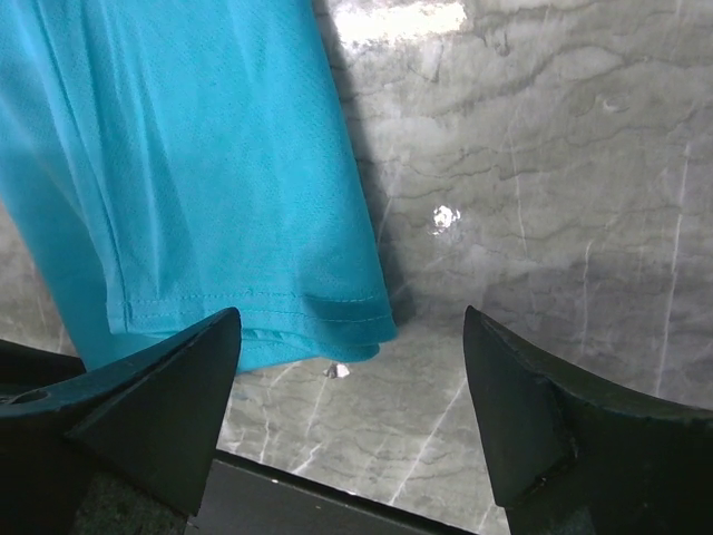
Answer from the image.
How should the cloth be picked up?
Pinch a folded edge gently and lift slowly.

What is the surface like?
It is a shiny grey marble-like surface with pale and dark veins.

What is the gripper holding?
The gripper isn't holding anything; its jaws are open.

What's the distance from my viewpoint to the t-shirt at [189, 167]? A rough figure will do.
Somewhere near 179 millimeters.

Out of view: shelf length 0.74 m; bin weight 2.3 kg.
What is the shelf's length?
The shelf's length is given as 0.74 m.

